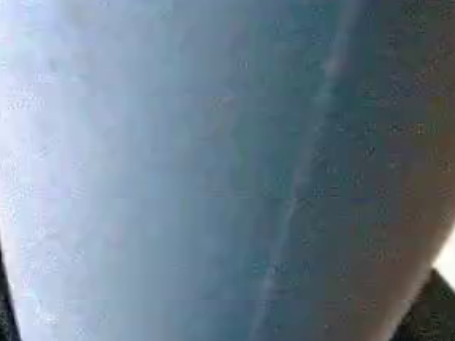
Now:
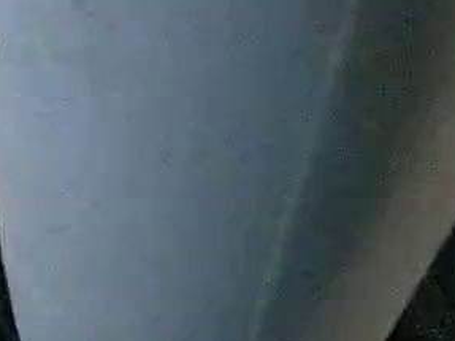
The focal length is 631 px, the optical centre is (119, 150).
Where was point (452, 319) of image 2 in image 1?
on the gripper
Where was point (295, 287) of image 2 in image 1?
on the gripper
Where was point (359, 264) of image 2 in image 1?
on the gripper
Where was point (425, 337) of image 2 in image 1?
on the gripper
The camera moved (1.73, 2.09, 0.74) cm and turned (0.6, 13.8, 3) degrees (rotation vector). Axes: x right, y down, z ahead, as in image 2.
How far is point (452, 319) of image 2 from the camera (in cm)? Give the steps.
Match in image 1: it moves with the camera, so can't triangulate
Depth by eye ~ 7.5 cm
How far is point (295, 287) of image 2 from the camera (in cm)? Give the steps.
Match in image 1: it moves with the camera, so can't triangulate
Depth by eye ~ 5.3 cm
